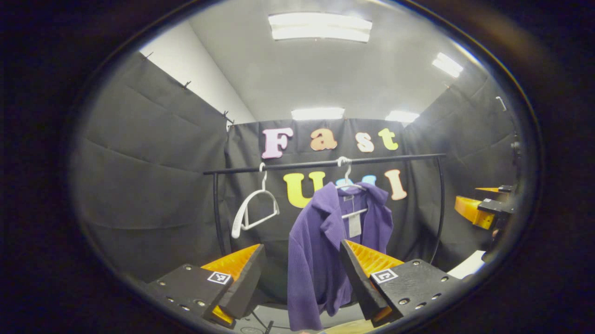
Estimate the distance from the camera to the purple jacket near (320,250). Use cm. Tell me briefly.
Approximately 33.7 centimetres.
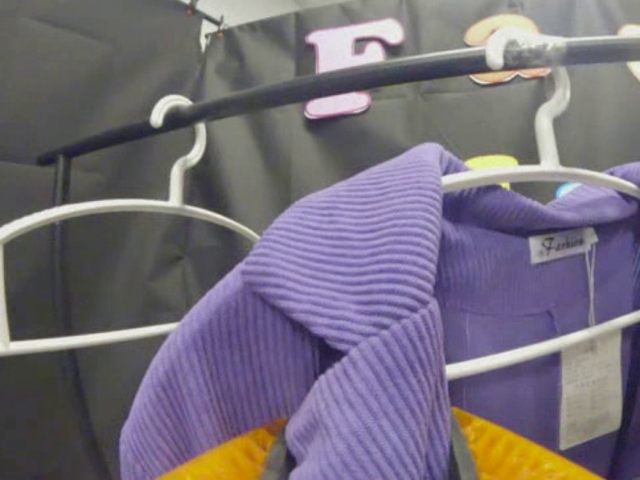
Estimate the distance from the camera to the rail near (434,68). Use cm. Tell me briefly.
Approximately 23.0 centimetres.
